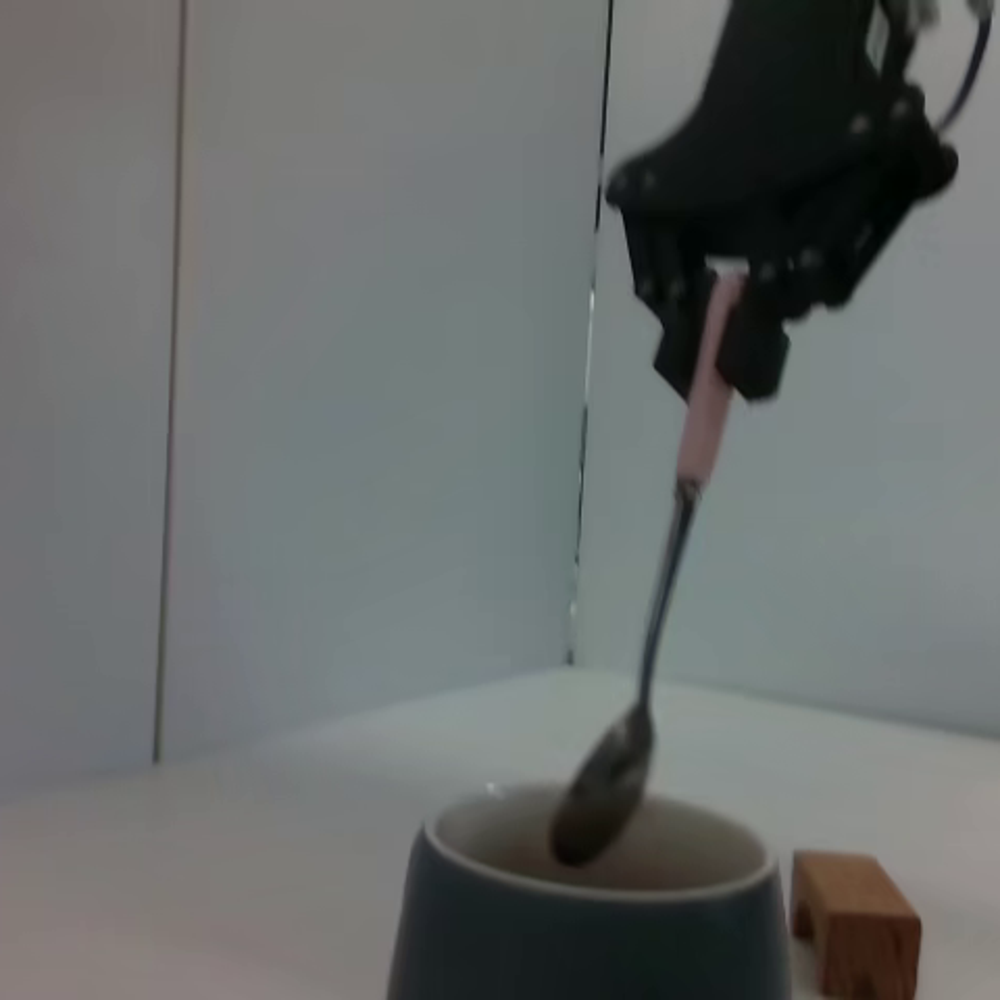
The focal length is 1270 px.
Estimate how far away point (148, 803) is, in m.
0.59
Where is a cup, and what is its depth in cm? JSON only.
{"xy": [673, 917], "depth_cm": 26.1}
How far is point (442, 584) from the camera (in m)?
0.84
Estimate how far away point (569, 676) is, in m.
0.94
